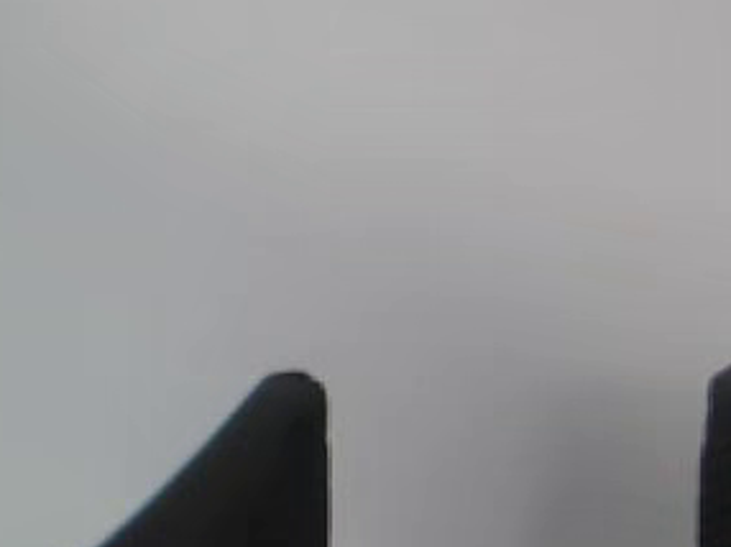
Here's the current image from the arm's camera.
distance from camera to the spot at (60,157)?
=> 35.0cm
What's the camera depth reading for the spot at (691,438)?
=> 35.1cm
Camera-to-spot at (177,136) range?
=> 34.8cm
